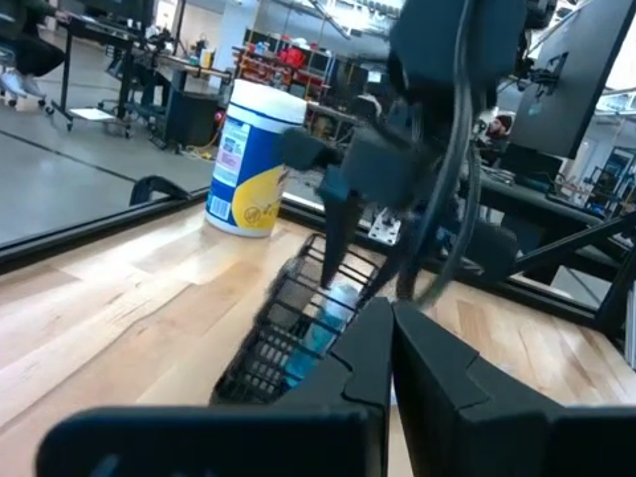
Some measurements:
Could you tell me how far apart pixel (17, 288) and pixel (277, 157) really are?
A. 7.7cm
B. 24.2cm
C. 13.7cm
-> B. 24.2cm
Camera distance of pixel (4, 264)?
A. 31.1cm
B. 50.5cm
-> A. 31.1cm
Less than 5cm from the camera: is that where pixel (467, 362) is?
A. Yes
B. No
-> B. No
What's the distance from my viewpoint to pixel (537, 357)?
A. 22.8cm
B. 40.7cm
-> B. 40.7cm
